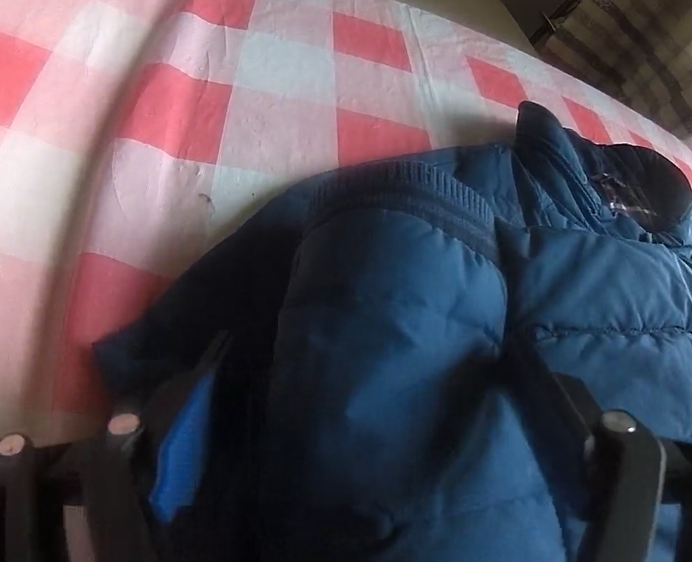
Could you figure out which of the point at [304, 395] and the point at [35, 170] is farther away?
point at [35, 170]
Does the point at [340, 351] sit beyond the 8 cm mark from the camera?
Yes.
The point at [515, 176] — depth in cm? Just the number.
20.7
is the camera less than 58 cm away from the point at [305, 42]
Yes.
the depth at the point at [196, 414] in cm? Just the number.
8.4
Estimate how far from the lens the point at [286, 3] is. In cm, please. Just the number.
24.8
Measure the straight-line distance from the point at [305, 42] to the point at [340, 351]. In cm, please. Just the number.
21.0
